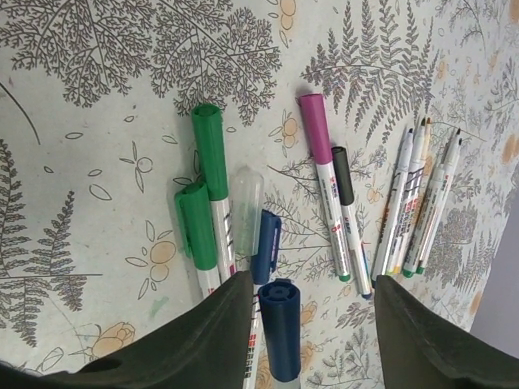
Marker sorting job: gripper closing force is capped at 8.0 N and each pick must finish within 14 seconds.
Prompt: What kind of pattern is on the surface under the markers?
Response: It has a printed pattern of ferns, leafy sprigs and small orange-tan shapes on a pale background.

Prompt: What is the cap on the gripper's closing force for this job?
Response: The gripper's closing force is capped at 8.0 N.

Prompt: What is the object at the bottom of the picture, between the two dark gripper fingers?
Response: A dark blue marker cap

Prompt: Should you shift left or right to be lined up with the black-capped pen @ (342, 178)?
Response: It's right for the black-capped pen @ (342, 178).

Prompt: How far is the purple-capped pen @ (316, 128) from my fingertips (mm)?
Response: It measures 115 millimeters.

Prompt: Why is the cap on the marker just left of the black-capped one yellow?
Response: The cap on that marker isn't yellow; it is purple.

